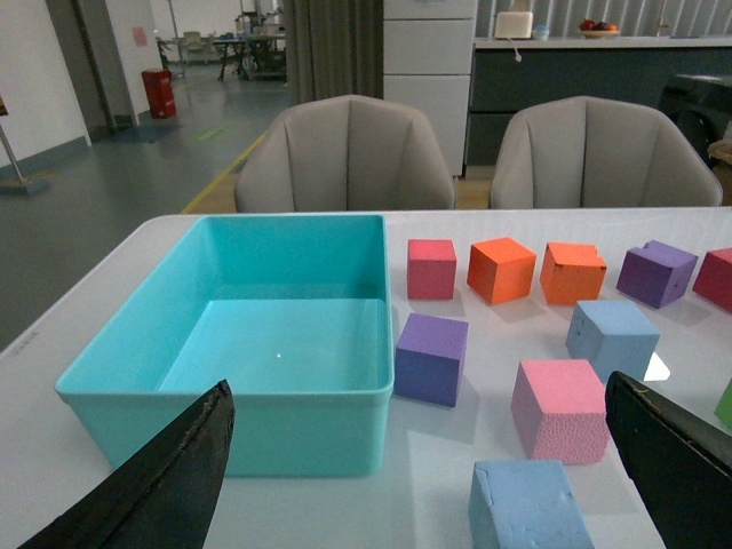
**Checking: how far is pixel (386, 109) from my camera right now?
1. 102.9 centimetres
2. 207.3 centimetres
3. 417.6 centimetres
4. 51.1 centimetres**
1

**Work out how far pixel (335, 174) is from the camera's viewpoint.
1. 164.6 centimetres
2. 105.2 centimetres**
2

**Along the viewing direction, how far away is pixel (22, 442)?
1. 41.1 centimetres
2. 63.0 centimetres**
1

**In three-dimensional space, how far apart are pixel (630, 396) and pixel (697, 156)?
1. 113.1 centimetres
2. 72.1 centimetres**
1

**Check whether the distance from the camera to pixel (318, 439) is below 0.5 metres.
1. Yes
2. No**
1

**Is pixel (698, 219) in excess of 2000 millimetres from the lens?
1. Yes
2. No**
2

